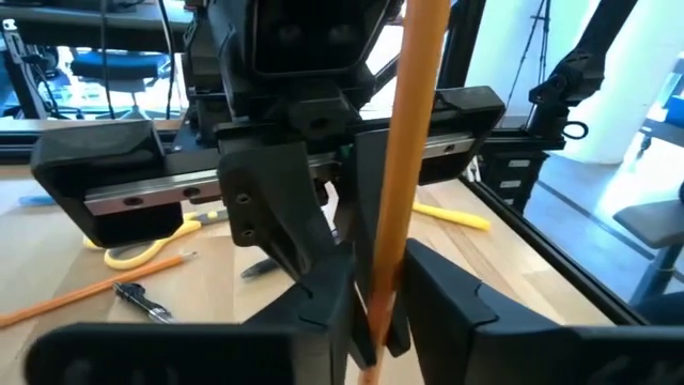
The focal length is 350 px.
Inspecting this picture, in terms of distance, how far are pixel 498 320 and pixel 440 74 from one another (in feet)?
1.791

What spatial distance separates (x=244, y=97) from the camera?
0.473 ft

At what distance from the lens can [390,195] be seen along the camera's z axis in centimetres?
8.4

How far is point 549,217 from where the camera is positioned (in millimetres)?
2022

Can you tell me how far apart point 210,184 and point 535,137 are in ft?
2.212

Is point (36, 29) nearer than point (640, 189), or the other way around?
point (36, 29)

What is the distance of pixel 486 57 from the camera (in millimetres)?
3154

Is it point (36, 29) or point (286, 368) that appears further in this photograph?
point (36, 29)

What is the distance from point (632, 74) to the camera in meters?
2.458

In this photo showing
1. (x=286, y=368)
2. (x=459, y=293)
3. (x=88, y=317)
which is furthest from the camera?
(x=88, y=317)

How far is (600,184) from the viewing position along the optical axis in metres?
2.496

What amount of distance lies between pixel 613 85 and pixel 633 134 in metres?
0.470

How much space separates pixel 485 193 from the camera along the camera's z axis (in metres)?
0.490

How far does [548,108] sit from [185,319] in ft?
2.208

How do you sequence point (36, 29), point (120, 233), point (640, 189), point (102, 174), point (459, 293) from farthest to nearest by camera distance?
point (640, 189), point (36, 29), point (120, 233), point (102, 174), point (459, 293)

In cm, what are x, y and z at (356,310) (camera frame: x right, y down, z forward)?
(0.2, 2.1, 6.4)

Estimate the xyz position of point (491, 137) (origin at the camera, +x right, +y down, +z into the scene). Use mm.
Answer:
(269, -109, 637)

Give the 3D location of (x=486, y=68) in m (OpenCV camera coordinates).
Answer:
(1.318, -1.185, 3.201)

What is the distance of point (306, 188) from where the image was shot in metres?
0.131

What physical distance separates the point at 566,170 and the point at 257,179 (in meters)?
3.118

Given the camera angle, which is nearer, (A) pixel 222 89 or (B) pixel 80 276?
(B) pixel 80 276

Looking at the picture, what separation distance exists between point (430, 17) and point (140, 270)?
1.048ft

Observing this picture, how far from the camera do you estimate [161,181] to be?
132mm
